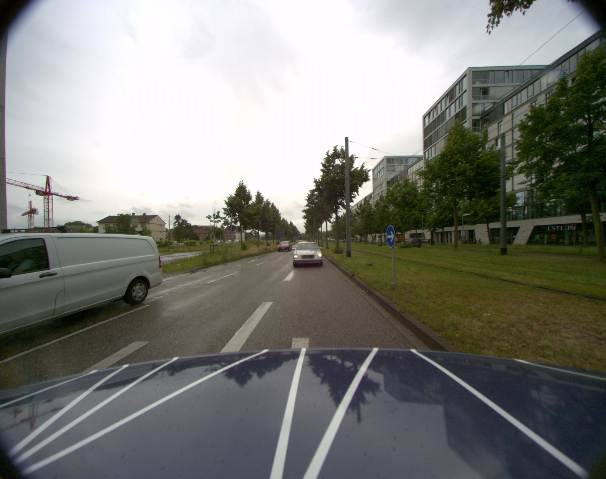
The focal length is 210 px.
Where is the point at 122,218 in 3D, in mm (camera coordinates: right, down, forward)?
(-59305, -7608, 69528)

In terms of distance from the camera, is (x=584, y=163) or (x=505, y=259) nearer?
(x=584, y=163)

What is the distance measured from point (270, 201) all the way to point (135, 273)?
1798 inches

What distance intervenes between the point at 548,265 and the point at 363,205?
41.1 m

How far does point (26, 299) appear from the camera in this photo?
3494 mm

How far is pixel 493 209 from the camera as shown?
27.1 meters

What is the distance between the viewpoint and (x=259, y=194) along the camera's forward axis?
4074 centimetres

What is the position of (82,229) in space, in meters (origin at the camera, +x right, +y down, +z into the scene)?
(-34.41, -1.98, 33.03)

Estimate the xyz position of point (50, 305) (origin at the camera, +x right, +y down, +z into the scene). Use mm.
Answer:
(-4515, 1132, 3781)

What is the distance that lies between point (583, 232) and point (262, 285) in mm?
30143

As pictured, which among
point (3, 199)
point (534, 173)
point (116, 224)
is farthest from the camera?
point (116, 224)

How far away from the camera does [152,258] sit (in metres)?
6.31

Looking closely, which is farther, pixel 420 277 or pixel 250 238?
pixel 250 238

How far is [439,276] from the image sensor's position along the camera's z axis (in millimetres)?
8230

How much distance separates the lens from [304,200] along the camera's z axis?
1189 inches

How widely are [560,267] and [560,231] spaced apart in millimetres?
35657

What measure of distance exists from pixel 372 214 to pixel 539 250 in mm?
29910

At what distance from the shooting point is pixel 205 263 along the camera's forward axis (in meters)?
14.2

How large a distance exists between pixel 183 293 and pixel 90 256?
3065mm

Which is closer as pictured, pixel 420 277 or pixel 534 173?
pixel 420 277

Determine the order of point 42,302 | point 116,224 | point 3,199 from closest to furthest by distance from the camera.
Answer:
point 42,302
point 3,199
point 116,224

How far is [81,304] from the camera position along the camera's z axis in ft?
14.1

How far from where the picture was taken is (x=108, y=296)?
4.85 metres
